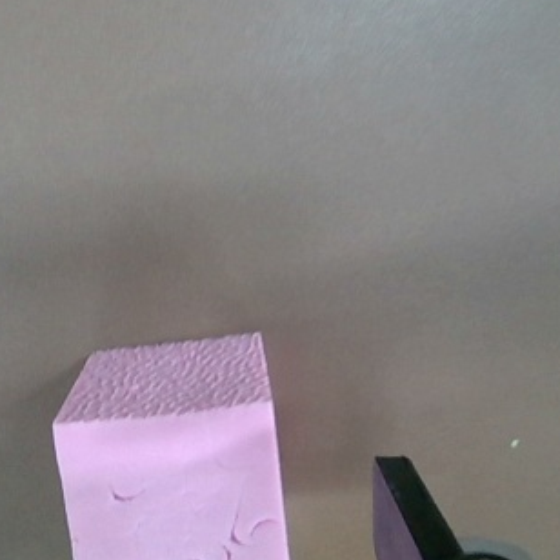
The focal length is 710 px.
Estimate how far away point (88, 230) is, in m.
0.24
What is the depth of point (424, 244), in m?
0.24
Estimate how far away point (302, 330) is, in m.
0.24
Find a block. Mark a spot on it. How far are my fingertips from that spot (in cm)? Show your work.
Where the fingertips would meet: pixel (167, 471), depth: about 16.4 cm
Block: pixel (166, 439), depth: about 18.8 cm
Ahead = object depth - fingertip depth = 18.8 - 16.4 = 2.4 cm
Right of the fingertips: about -0.2 cm
Down from the fingertips: about 0.0 cm
Straight-line distance = sqrt(ahead^2 + right^2 + down^2) = sqrt(2.4^2 + (-0.2)^2 + 0.0^2) = 2.4 cm
